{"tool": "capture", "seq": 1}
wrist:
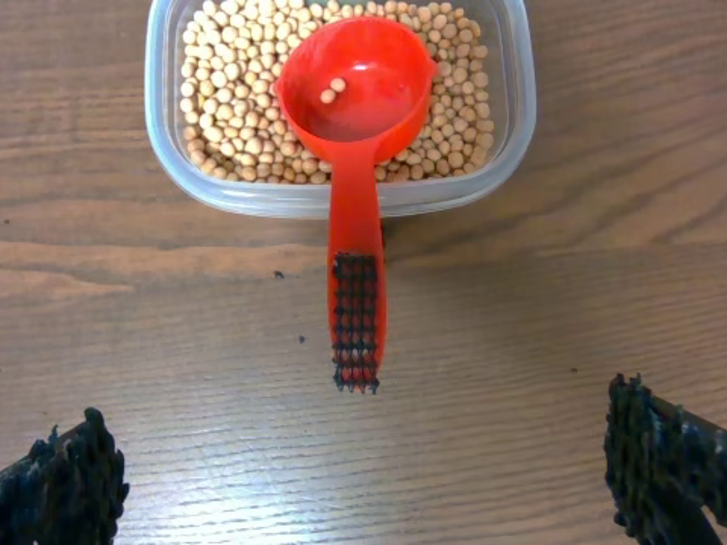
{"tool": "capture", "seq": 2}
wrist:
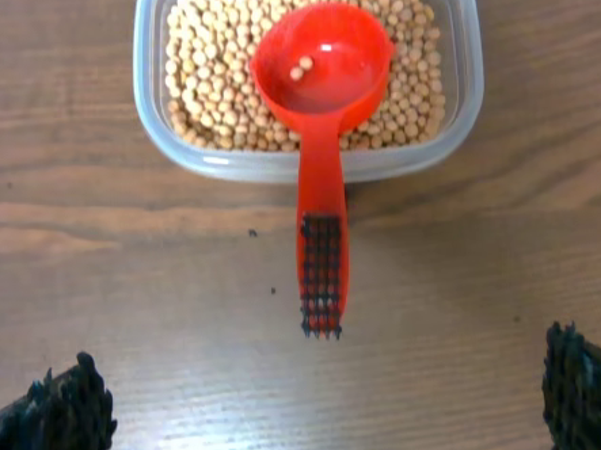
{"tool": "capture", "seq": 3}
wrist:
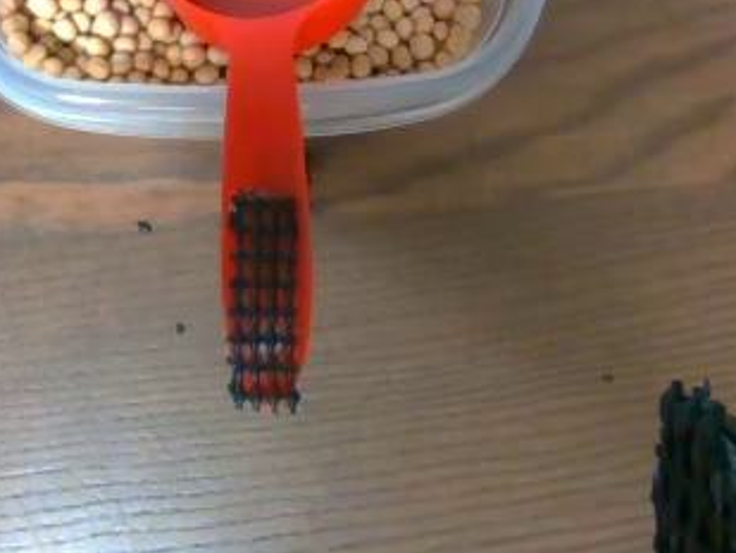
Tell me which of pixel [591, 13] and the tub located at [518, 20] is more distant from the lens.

pixel [591, 13]

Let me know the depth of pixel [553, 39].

~286 millimetres

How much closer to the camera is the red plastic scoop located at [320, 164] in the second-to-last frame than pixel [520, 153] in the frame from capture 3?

95 millimetres

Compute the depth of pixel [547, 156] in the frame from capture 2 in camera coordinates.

~273 millimetres

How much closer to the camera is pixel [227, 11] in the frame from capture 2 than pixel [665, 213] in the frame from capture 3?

68 millimetres

